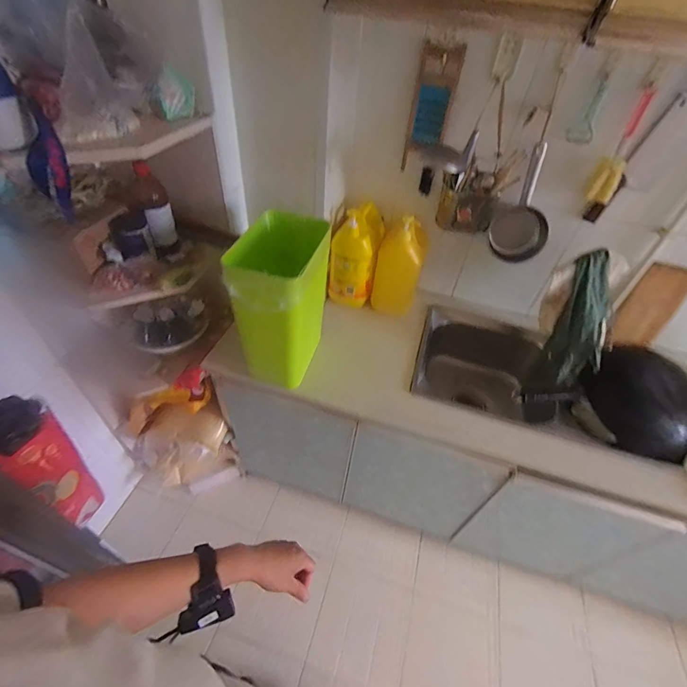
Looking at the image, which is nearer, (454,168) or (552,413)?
(454,168)

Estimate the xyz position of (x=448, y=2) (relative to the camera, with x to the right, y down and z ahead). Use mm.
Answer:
(215, -701, 737)

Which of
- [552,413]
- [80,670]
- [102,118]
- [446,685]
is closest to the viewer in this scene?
[80,670]

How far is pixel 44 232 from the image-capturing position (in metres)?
0.73

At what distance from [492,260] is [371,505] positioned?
953 millimetres

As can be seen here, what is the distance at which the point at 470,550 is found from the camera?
4.368 ft

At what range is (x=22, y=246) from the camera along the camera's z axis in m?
0.73

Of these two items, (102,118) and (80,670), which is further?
(102,118)

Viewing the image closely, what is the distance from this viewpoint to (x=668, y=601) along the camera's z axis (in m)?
1.19

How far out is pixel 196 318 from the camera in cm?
99.4

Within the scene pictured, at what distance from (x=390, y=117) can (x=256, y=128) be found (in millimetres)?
354

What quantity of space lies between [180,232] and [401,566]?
132.6 cm

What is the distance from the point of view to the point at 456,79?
32.88 inches

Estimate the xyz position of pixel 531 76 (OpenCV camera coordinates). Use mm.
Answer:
(414, -588, 792)

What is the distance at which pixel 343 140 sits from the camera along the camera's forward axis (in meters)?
1.01

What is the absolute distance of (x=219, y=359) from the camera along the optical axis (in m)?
1.00

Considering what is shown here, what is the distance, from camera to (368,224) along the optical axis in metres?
1.00

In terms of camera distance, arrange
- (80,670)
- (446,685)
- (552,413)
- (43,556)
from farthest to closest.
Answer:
1. (446,685)
2. (552,413)
3. (43,556)
4. (80,670)

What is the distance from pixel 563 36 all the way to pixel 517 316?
2.391 feet

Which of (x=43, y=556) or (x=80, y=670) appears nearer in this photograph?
(x=80, y=670)

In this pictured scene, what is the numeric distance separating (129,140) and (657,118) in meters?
1.09

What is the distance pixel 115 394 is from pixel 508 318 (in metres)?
1.30

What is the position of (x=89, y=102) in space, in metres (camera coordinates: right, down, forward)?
(-0.424, -0.402, 0.599)
